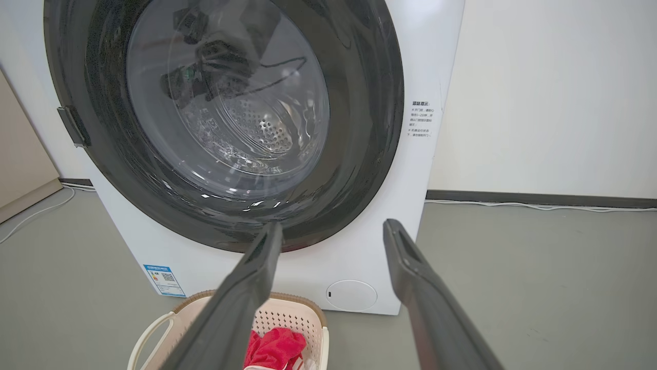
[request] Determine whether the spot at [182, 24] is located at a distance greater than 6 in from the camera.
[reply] yes
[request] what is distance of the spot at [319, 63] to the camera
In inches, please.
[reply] It's about 12.0 in away.
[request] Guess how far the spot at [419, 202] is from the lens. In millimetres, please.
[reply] Looks like 404 mm.
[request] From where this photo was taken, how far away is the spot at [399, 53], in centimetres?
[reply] Its depth is about 27.9 cm.
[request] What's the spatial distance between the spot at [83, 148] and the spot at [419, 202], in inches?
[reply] Looks like 20.7 in.
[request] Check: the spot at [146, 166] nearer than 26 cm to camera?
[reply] no
